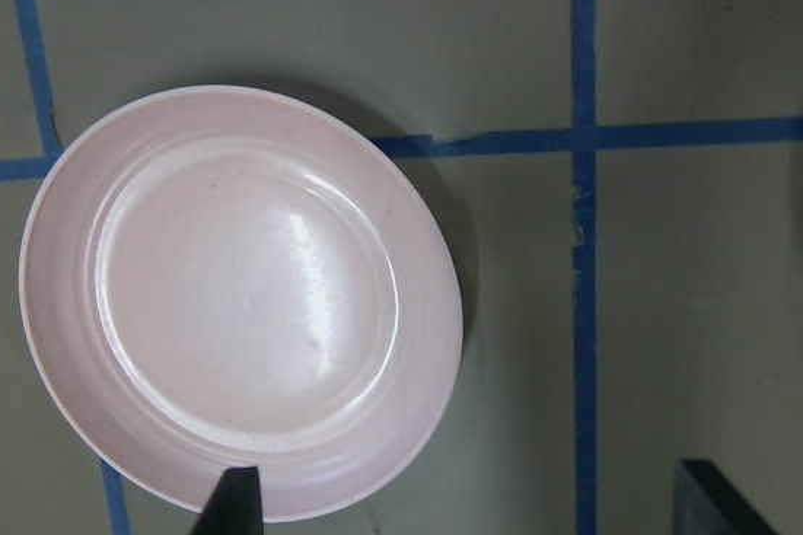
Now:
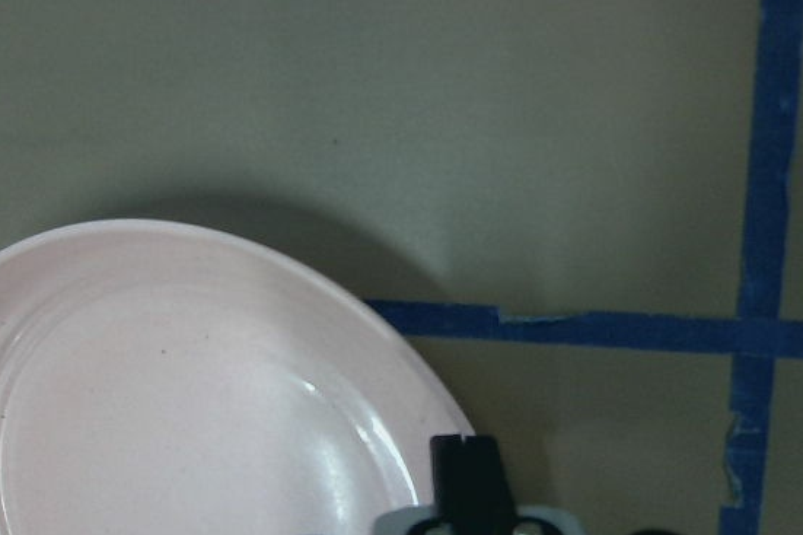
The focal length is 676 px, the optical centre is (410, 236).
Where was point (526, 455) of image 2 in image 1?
[455, 229]
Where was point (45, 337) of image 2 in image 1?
[128, 183]
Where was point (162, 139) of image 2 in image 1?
[202, 41]
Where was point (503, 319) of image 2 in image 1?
[435, 143]
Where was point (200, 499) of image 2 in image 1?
[244, 284]
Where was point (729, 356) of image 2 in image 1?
[570, 152]
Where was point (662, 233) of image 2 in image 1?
[526, 79]
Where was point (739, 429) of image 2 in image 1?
[579, 196]
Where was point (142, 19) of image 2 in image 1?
out of view
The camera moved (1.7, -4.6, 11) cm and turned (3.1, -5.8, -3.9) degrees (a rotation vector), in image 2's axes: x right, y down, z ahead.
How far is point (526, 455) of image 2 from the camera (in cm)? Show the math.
Same point in image 1: (455, 229)
Lens distortion: small
With the camera's turn undone = (455, 229) rotated by (-3.1, 5.8, 3.9) degrees = (524, 271)
Parallax in y = 271 − 455 = -184 px
Pixels from centre = 271 − 236 = 35 px
Depth = (focal length × move down − pixels from centre × move ahead) / parallax = (676 × (-4.6) − 35 × 11) / (-184) = (-3109.6 − 385) / (-184) = -3494.6 / (-184) = 19.0 cm
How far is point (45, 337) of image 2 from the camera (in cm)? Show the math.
Same point in image 1: (128, 183)
Lens distortion: small
With the camera's turn undone = (128, 183) rotated by (-3.1, 5.8, 3.9) degrees = (209, 205)
Parallax in x = 209 − 45 = 164 px
Pixels from centre = 209 − 410 = -201 px
Depth = (focal length × move right − pixels from centre × move ahead) / parallax = (676 × 1.7 − (-201) × 11) / 164 = (1149.2 − (-2211)) / 164 = 3360.2 / 164 = 20.5 cm
